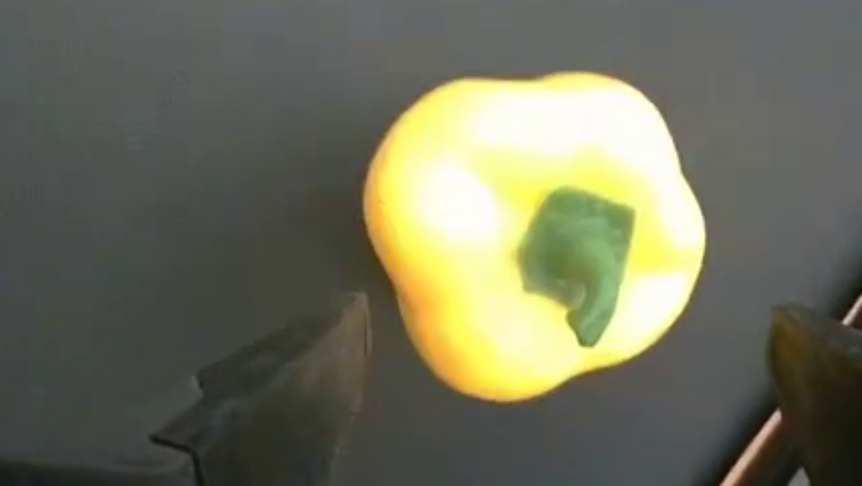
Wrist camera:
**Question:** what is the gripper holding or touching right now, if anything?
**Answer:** it isn't holding anything, the jaws are open and not touching anything.

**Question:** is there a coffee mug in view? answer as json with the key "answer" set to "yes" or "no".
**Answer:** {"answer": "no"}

**Question:** How much lateral travel brings the tool tip in line with the yellow pepper at pixel (x=532, y=232) in mm? Count right as positive.
**Answer:** -7

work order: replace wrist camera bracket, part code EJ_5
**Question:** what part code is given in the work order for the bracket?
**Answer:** the part code is EJ_5.

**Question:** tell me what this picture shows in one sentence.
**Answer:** a bright yellow bell pepper with a green stem sits on a dark grey surface, with two dark gripper jaws at the lower edges of the view.

**Question:** How far in front of the tool tip does the yellow pepper at pixel (x=532, y=232) sit along the tool axis, ignoring sideways offset in mm?
**Answer:** 28

